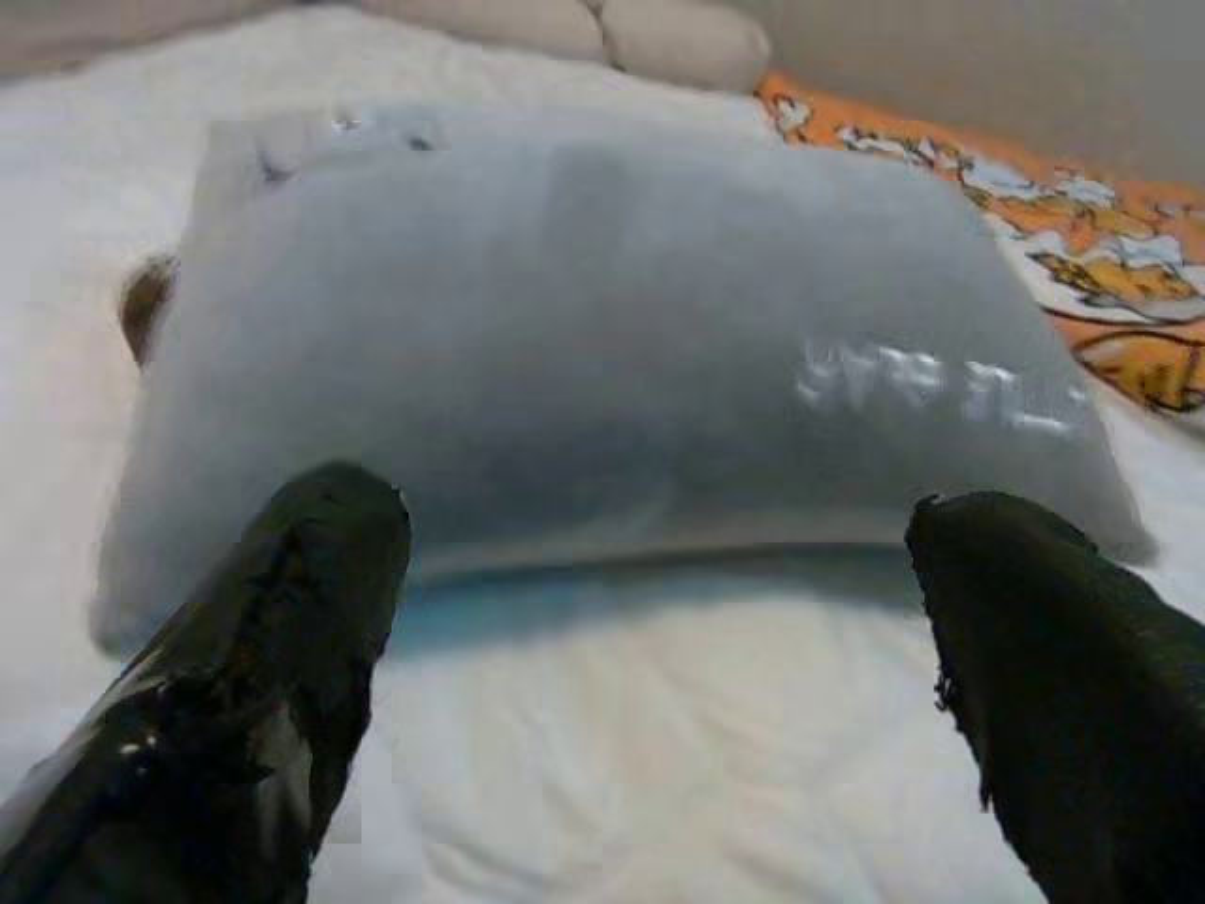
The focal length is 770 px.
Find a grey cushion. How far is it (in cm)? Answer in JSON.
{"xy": [609, 338], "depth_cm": 25.3}
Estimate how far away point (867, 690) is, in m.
0.32
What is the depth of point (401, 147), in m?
0.29
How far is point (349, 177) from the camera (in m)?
0.28
